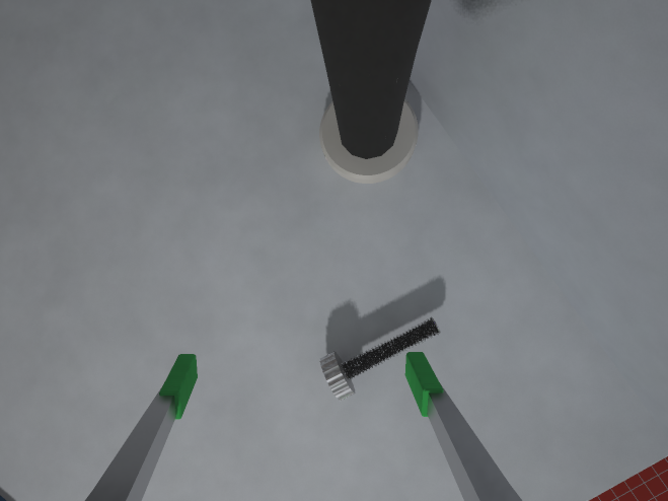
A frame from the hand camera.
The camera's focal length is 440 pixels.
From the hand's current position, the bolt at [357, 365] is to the right.
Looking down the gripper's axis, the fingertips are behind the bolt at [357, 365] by 19 centimeters.
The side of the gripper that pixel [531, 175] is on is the right.
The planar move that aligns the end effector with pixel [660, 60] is 13 centimeters right and 11 centimeters up.
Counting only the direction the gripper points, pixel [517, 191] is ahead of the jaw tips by 19 centimeters.
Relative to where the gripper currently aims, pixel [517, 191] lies 17 centimeters right and 3 centimeters up.
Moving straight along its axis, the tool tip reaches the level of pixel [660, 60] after 3 centimeters.
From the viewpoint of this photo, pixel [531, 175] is 30 centimeters away.
